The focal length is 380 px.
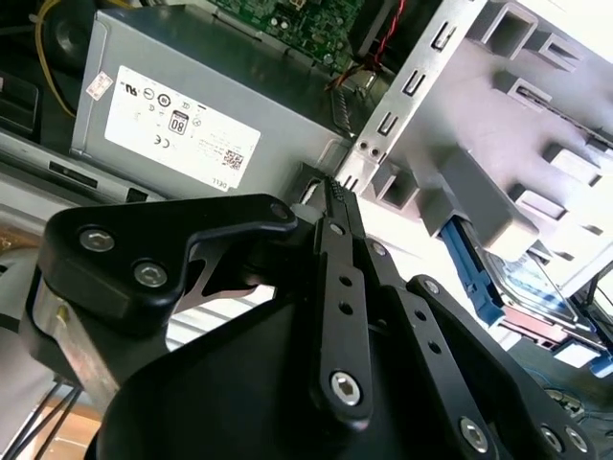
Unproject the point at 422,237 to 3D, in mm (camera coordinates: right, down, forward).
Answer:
(130, 10, 421)

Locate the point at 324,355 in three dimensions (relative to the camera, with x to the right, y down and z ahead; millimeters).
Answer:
(3, 23, 68)

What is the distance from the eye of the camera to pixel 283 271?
4.47 inches

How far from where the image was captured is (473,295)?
11.21 inches

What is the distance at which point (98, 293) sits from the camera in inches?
2.73

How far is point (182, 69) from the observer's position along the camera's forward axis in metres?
0.19

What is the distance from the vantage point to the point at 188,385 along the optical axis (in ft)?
0.20

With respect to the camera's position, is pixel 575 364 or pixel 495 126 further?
pixel 495 126

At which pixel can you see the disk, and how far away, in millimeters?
(526, 287), 299 millimeters

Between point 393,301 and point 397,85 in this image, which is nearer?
point 393,301

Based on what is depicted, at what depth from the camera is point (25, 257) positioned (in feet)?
1.41

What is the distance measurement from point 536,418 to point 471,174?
0.27 metres

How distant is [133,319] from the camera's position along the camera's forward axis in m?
0.07

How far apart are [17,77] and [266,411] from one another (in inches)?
9.02

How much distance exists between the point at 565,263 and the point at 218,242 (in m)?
0.47

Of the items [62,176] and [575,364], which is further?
[575,364]

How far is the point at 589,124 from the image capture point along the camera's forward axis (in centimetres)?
34.0

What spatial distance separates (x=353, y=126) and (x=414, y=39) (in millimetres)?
64
